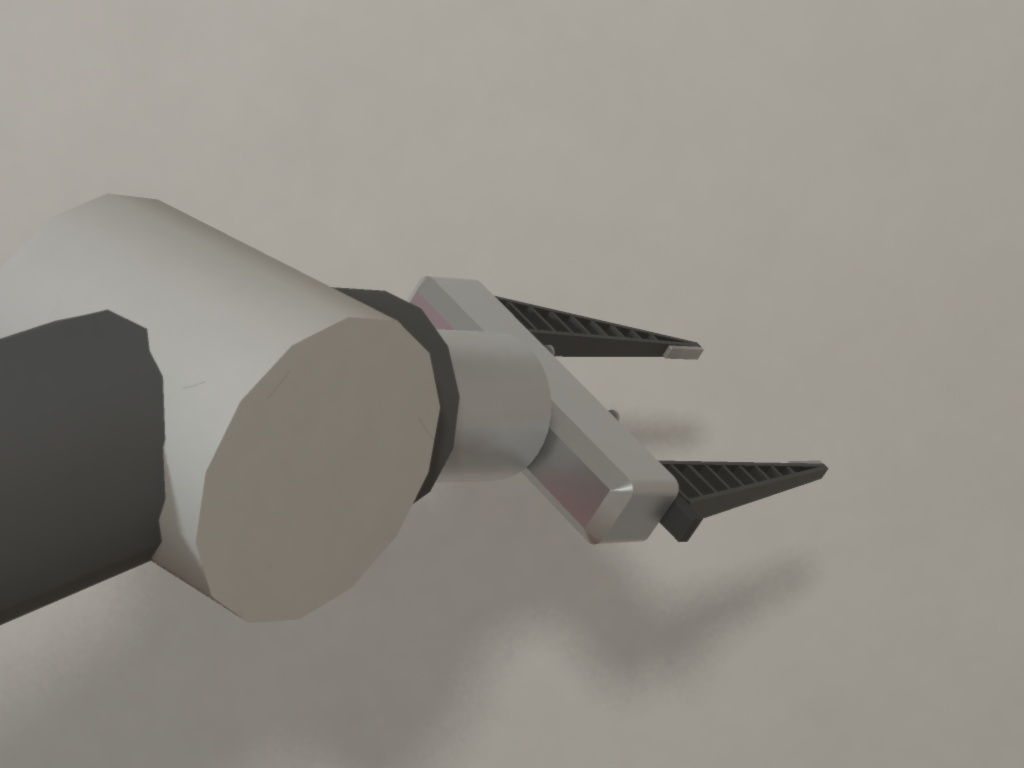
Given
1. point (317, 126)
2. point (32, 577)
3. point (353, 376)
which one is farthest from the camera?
point (317, 126)

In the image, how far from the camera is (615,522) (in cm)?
76.3

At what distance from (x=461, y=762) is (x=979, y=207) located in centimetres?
37.3

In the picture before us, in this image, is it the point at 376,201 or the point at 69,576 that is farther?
the point at 376,201

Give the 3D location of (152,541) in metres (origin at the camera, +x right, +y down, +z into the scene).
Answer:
(-0.093, 0.041, 0.639)

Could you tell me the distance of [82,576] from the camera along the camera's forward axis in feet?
2.05

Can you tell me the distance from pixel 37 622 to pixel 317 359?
1.802 ft

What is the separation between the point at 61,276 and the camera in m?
0.67

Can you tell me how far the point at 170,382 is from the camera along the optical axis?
633mm

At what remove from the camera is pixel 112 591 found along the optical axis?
44.87 inches

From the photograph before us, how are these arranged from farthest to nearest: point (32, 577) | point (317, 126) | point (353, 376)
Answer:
point (317, 126) → point (353, 376) → point (32, 577)

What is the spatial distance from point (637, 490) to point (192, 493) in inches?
7.09

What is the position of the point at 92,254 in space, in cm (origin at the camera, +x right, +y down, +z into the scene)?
(-11.3, -3.5, 66.7)

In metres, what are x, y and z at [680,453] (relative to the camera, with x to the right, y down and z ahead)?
(0.076, 0.031, 1.122)

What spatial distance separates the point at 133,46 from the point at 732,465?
324 millimetres

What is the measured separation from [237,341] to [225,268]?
0.110ft

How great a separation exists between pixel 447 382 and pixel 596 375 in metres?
0.39

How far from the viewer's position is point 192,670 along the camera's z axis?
1167 mm

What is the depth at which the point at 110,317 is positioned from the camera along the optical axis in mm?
649

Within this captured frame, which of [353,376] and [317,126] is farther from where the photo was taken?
[317,126]

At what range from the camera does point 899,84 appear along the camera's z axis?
1.03m

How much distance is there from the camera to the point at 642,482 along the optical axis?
2.504 feet
